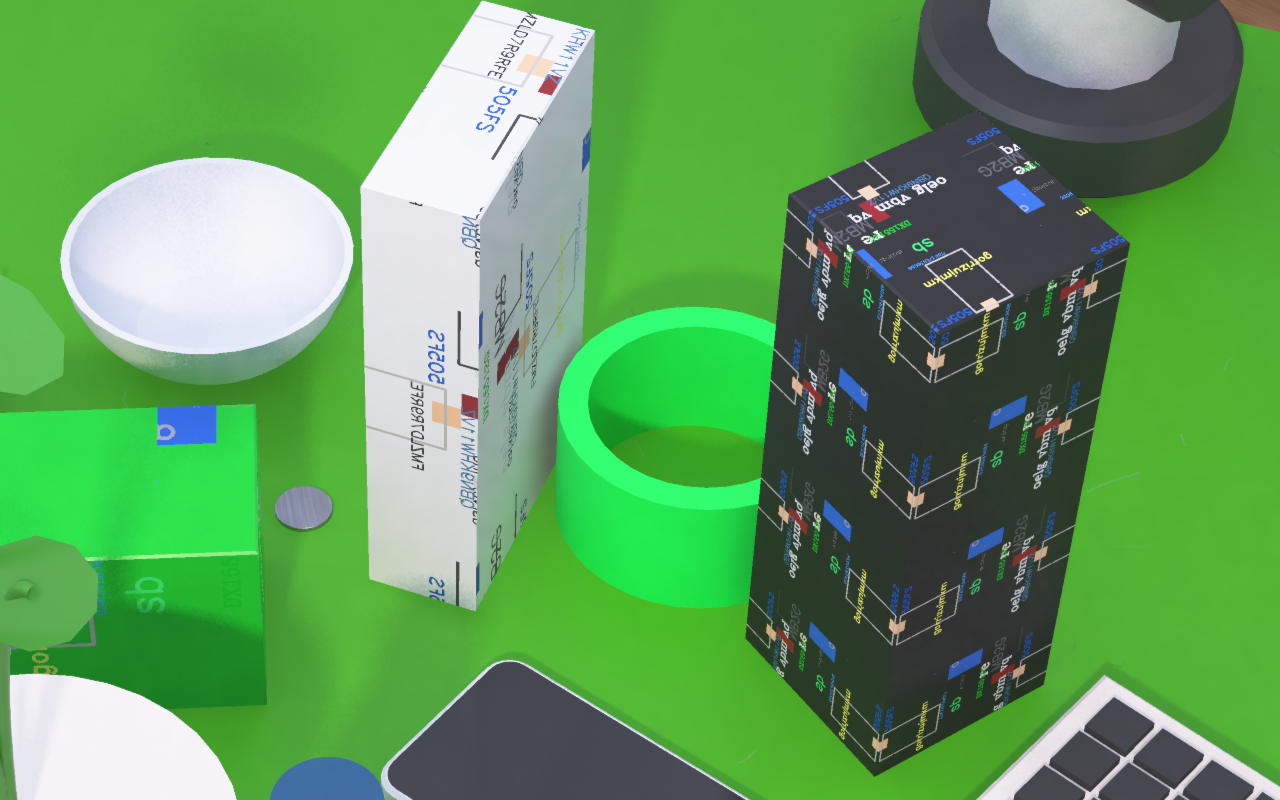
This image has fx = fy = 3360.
The range from the camera to the box seen at (474, 299) is 39.9 in.
The bowl seen at (207, 268) lies at roughly 48.0 in from the camera.
The camera depth at the coin seen at (303, 509) is 44.9 in.
